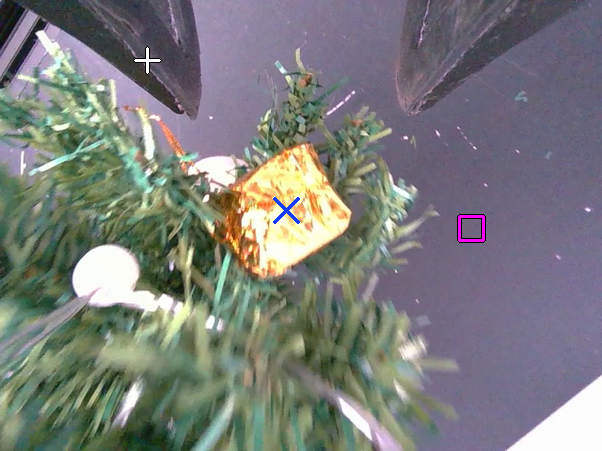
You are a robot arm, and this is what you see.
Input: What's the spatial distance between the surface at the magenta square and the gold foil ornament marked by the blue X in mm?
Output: As the crow flies, the surface at the magenta square to the gold foil ornament marked by the blue X is 329 mm.
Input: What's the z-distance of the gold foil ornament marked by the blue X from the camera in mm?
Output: The gold foil ornament marked by the blue X sits 117 mm from the camera.
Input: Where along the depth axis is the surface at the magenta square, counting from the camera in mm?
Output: From where the picture was taken, the surface at the magenta square is about 389 mm away.
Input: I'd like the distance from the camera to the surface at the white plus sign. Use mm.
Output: The distance between the lens and the surface at the white plus sign is 64 mm.
